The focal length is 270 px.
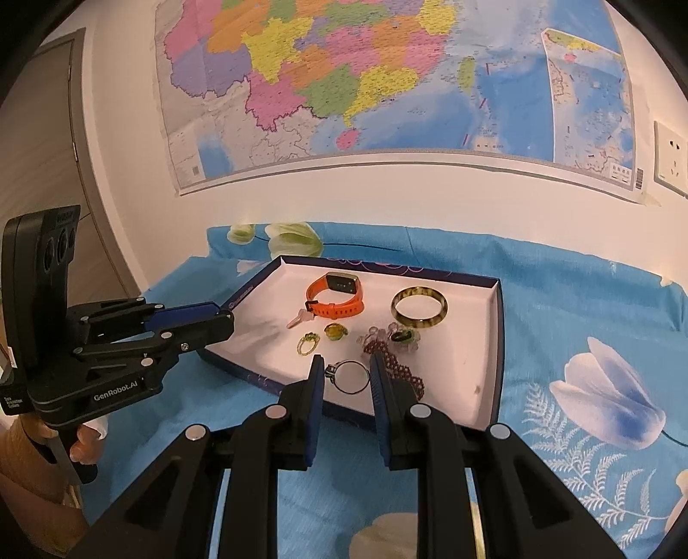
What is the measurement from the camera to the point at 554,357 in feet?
0.625

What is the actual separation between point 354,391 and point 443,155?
291 millimetres

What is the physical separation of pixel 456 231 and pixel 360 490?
32.1 cm

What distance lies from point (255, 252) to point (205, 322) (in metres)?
0.371

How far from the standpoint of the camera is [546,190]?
0.239 metres

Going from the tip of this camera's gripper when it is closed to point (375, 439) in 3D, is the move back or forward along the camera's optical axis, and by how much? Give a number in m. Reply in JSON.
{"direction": "forward", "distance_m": 0.046}

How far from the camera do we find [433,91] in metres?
0.233

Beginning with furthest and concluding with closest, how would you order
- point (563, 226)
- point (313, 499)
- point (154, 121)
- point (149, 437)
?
1. point (154, 121)
2. point (563, 226)
3. point (149, 437)
4. point (313, 499)

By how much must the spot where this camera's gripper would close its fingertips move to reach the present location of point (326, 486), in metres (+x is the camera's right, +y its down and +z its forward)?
(-0.014, 0.095, 0.020)

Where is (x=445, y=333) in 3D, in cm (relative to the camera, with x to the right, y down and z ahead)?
(9.8, 3.6, 24.6)

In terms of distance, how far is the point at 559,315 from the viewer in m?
0.228

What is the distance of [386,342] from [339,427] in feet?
0.269

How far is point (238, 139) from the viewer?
394mm

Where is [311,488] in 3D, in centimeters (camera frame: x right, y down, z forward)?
(-2.3, 13.4, 14.8)

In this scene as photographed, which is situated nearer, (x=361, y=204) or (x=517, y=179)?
(x=517, y=179)

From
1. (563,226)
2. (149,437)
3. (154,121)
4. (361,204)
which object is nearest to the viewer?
(149,437)

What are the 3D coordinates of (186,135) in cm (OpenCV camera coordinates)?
(-36.2, -36.8, 43.5)

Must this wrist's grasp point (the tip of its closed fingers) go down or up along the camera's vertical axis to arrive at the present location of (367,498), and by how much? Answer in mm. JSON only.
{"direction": "down", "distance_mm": 98}

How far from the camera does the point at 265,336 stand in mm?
283

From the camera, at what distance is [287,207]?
0.439 m

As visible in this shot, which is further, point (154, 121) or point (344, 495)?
point (154, 121)

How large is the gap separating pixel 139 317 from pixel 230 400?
0.116 meters

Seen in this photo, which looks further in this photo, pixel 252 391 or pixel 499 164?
pixel 499 164

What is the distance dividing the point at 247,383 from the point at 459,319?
22.4cm

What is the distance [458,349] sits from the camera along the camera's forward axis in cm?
22.8

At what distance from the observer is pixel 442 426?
0.068 m

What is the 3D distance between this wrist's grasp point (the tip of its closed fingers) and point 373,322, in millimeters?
149
